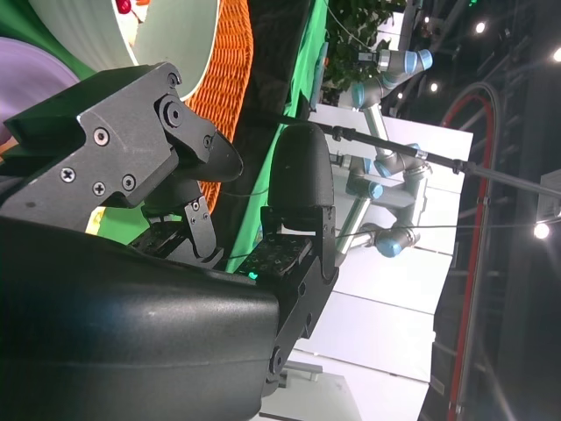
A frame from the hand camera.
camera distance difference the point at (417,97) vs the point at (364,19) = 1.1 metres.
the point at (322,377) depth = 1.4 metres.
the point at (255,56) to the point at (364,19) dist = 3.7 metres.
the point at (507,331) depth (from camera) = 3.2 metres.
nearer item, the point at (288,382) vs the point at (255,56) = The point at (255,56).
est. distance the point at (507,331) to the point at (288,382) = 2.9 metres.
point-to-point distance the point at (417,97)–the point at (394,167) = 4.0 metres.
sensor-to-point at (394,167) distance = 1.7 metres.
